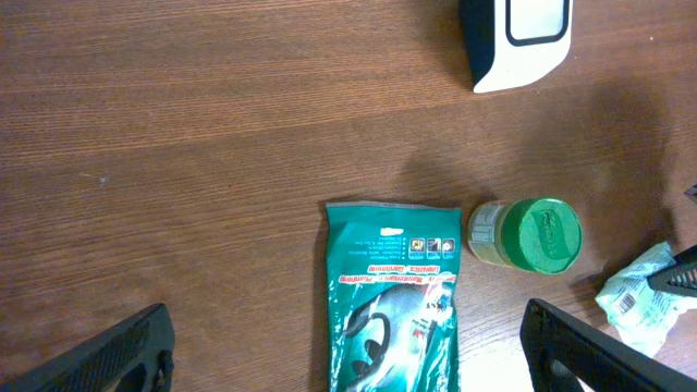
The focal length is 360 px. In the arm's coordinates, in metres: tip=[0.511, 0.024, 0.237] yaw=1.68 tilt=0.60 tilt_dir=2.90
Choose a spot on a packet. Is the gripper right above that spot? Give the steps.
Packet: at (393, 243)
Spot straight below the gripper: (290, 256)
Offset right in the picture ≈ 0.096 m
Offset up in the picture ≈ 0.014 m
Picture right, in the arm's axes = (cos(yaw), sin(yaw)) = (cos(1.68), sin(1.68)) = (-0.109, 0.994)
Picture up, in the arm's axes = (-sin(yaw), cos(yaw)) = (-0.994, -0.109)
Move = offset right · picture right + offset up · picture up = 0.096 · (-0.109, 0.994) + 0.014 · (-0.994, -0.109) = (-0.024, 0.094) m
Goal = tip + move = (0.511, 0.024) + (-0.024, 0.094) = (0.487, 0.118) m
Length of the move = √((-0.024)² + 0.094²) = 0.097 m
Lined up (within 0.02 m)? 0.097 ≥ 0.02, so no
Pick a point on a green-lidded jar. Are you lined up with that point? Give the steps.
Green-lidded jar: at (524, 233)
Spot straight below the gripper: (290, 256)
Offset right in the picture ≈ 0.191 m
Offset up in the picture ≈ 0.023 m
Picture right, in the arm's axes = (cos(yaw), sin(yaw)) = (cos(1.68), sin(1.68)) = (-0.109, 0.994)
Picture up, in the arm's axes = (-sin(yaw), cos(yaw)) = (-0.994, -0.109)
Move = offset right · picture right + offset up · picture up = 0.191 · (-0.109, 0.994) + 0.023 · (-0.994, -0.109) = (-0.044, 0.187) m
Goal = tip + move = (0.511, 0.024) + (-0.044, 0.187) = (0.467, 0.211) m
Length of the move = √((-0.044)² + 0.187²) = 0.192 m
Lined up (within 0.02 m)? 0.192 ≥ 0.02, so no
